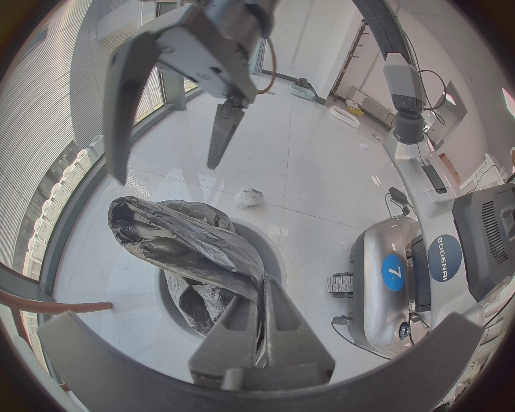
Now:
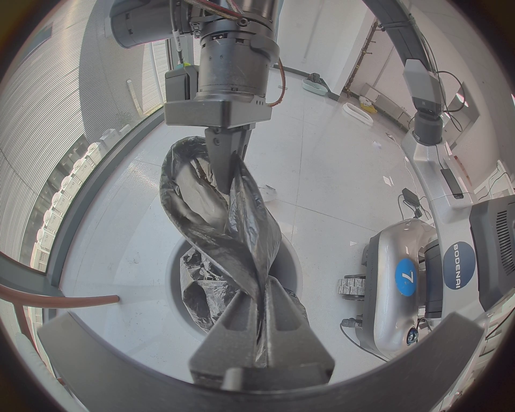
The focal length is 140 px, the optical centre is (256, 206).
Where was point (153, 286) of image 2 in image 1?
[144, 291]
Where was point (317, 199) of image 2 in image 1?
[303, 201]
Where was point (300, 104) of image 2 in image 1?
[287, 108]
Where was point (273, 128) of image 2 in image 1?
[261, 133]
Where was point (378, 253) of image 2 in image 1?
[364, 250]
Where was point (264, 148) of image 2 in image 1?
[251, 153]
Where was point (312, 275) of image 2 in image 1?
[301, 275]
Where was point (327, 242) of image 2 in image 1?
[315, 242]
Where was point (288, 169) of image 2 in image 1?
[275, 172]
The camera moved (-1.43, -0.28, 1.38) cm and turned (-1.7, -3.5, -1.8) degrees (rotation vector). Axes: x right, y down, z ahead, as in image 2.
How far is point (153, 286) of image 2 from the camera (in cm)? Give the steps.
Match in image 1: (144, 291)
Lens distortion: too large to triangulate
Depth by eye ~ 34.6 cm
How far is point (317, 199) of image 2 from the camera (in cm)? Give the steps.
Match in image 1: (303, 201)
Lens distortion: small
With the camera's turn undone = (303, 201) rotated by (1.7, 3.5, 1.8) degrees = (313, 198)
Parallax in x = 313 - 317 = -4 px, too small to triangulate
Depth by eye ~ 60.8 cm
